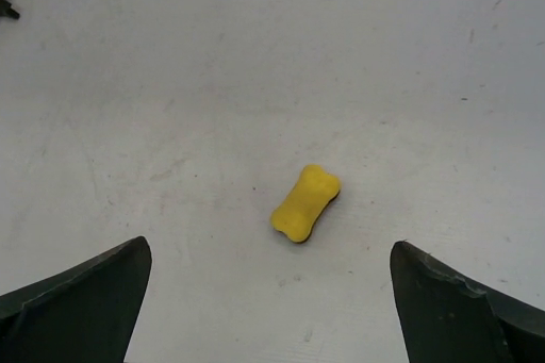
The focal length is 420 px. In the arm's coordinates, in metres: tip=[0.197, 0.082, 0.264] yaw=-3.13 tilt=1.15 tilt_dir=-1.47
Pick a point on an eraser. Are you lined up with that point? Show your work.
Eraser: pixel (306, 203)
Where the gripper would land, going straight down: (332, 287)
Gap right in the picture ≈ -0.021 m
Gap up in the picture ≈ 0.075 m
Picture right, in the arm's axes = (cos(yaw), sin(yaw)) = (cos(-3.13), sin(-3.13)) = (-1.000, -0.012)
Picture up, in the arm's axes = (-sin(yaw), cos(yaw)) = (0.012, -1.000)
Move = gap right × picture right + gap up × picture up = -0.021 × (-1.000, -0.012) + 0.075 × (0.012, -1.000) = (0.022, -0.075) m
New position = tip + move = (0.197, 0.082) + (0.022, -0.075) = (0.219, 0.007) m
Distance to move = √(0.022² + (-0.075)²) = 0.078 m
Lined up (within 0.02 m)? 0.078 ≥ 0.02, so no
